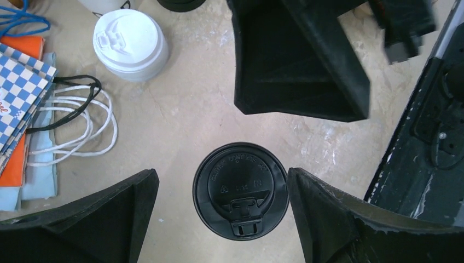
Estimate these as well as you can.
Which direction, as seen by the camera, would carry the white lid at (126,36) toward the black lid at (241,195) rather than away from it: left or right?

Right.

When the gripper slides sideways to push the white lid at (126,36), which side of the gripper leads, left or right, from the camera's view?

Left.

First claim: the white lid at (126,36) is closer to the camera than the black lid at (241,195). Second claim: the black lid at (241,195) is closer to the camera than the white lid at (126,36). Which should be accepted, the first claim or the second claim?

The second claim.

